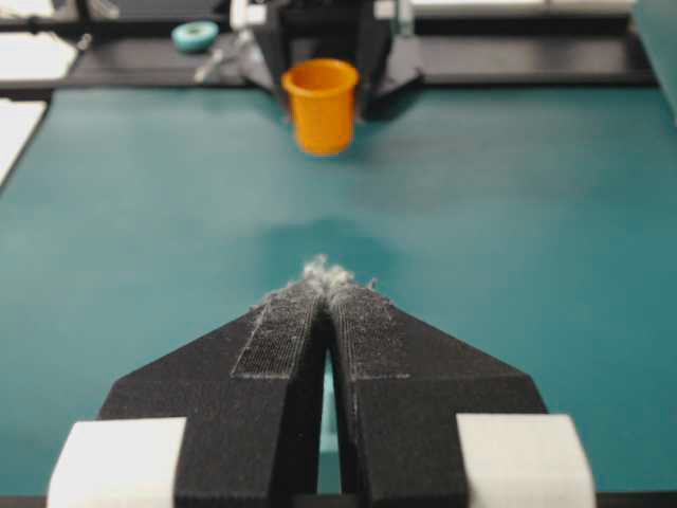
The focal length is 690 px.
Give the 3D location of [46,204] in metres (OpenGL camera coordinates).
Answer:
(-0.210, 0.043, -0.500)

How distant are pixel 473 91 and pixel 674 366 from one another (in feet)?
1.159

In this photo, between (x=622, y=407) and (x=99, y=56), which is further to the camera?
(x=99, y=56)

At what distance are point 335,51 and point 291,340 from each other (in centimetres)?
51.6

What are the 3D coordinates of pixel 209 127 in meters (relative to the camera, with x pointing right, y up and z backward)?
(-0.107, 0.117, -0.592)

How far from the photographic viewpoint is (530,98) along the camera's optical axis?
64.7cm

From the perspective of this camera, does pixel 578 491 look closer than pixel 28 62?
Yes

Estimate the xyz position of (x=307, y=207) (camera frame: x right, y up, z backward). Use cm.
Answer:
(-2.0, 4.1, -50.2)

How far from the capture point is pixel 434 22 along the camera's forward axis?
0.723 m

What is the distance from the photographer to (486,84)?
65.6 centimetres

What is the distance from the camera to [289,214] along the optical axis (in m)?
0.496

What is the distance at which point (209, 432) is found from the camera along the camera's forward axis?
8.4cm

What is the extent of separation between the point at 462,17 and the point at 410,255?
1.217 feet

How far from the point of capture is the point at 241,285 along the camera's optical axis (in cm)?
43.5

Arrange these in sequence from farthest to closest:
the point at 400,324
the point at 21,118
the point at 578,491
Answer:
the point at 21,118 → the point at 400,324 → the point at 578,491

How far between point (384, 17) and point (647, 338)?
26.2 cm

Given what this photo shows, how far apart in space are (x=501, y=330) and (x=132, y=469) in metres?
0.352

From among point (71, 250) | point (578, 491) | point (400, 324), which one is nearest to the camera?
point (578, 491)

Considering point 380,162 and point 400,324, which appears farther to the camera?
point 380,162

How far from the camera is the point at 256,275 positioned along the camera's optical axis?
0.443 m

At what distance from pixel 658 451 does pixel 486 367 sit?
29.3cm

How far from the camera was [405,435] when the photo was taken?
87mm

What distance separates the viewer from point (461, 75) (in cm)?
65.2
